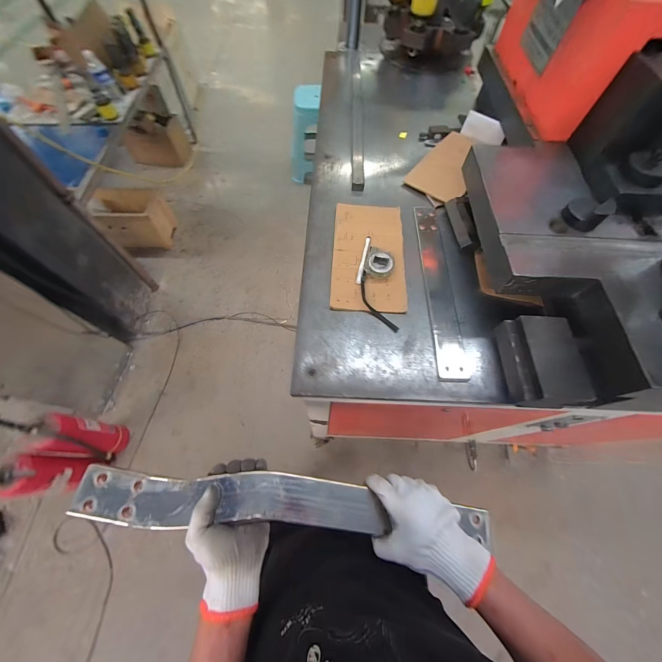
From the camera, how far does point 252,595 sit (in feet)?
1.112

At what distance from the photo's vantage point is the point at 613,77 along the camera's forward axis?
0.563 m

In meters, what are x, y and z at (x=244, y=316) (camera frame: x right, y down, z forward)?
(-0.500, -0.081, 1.613)

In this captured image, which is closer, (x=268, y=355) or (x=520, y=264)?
(x=520, y=264)

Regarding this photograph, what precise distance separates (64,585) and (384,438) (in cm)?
137.8

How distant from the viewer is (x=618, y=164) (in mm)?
558

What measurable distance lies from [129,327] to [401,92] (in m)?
1.695

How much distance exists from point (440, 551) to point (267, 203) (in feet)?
7.248

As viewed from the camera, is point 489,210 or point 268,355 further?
point 268,355

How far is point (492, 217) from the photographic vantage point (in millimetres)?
561

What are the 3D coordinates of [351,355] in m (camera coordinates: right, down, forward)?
(0.041, 0.049, 0.565)

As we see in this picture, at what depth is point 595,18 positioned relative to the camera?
564 millimetres

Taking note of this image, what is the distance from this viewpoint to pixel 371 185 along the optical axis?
2.667ft

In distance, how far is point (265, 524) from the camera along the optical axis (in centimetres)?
37.7

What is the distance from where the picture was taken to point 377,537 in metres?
0.390

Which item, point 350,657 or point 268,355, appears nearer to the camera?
point 350,657

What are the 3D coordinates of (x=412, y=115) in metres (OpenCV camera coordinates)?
(0.300, -0.789, 1.022)

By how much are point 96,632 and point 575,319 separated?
1.809 meters

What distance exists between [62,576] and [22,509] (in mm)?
322

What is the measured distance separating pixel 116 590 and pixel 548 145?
2.030 metres

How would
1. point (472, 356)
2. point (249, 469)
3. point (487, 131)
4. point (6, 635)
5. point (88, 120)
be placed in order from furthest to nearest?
point (88, 120) → point (6, 635) → point (487, 131) → point (472, 356) → point (249, 469)

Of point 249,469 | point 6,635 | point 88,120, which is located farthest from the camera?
point 88,120

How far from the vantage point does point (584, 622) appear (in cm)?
108.6
